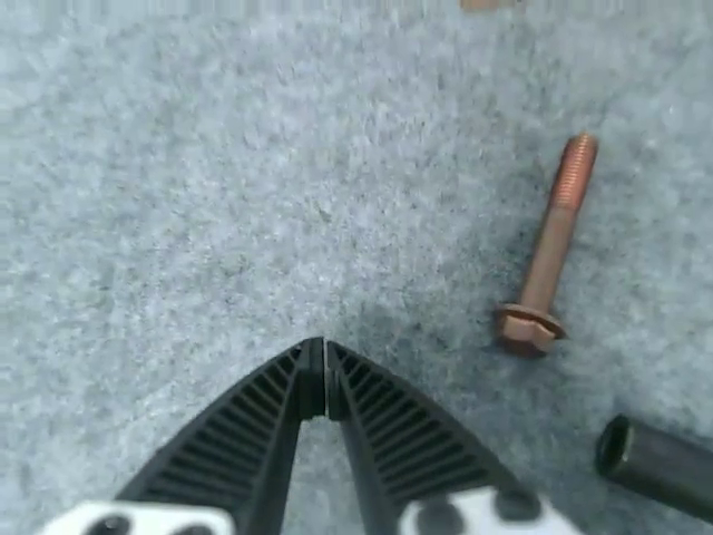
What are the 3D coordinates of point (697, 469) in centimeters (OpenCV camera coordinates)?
(8.6, 5.1, 12.6)

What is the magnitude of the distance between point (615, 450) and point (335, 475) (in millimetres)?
76

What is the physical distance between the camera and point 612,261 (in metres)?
0.16

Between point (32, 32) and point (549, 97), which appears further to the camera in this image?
point (32, 32)

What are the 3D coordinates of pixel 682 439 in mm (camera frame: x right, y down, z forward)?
(86, 45, 133)

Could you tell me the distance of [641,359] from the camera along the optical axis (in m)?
0.15

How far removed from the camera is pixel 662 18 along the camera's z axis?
0.596ft

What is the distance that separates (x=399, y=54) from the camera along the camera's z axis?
0.608 feet

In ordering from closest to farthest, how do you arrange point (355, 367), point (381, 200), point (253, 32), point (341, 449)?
point (355, 367)
point (341, 449)
point (381, 200)
point (253, 32)

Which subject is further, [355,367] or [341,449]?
[341,449]

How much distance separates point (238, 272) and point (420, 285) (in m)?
0.06

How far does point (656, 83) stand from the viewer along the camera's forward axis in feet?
0.57

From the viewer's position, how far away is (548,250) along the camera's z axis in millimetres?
150

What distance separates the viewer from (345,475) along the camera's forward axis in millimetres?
146

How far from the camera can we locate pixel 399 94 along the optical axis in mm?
180

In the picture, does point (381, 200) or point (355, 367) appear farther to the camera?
point (381, 200)

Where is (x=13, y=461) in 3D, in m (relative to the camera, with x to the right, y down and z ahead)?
(-0.105, 0.060, 0.155)

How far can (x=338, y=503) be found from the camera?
0.14 meters

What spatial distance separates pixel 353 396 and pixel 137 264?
100 mm

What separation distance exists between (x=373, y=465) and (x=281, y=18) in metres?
0.17

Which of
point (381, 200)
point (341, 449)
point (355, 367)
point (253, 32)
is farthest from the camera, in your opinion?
point (253, 32)

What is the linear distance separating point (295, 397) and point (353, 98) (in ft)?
0.37

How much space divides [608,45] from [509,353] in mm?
117
